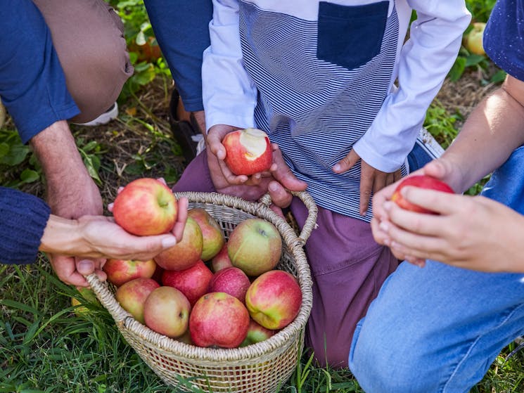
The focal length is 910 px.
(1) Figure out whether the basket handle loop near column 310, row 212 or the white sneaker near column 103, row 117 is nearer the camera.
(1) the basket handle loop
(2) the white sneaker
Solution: (1) the basket handle loop
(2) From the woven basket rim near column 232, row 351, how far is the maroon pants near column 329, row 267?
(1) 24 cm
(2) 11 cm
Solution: (1) 24 cm
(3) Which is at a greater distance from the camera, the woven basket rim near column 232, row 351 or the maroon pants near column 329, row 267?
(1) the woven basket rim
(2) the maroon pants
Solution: (2) the maroon pants
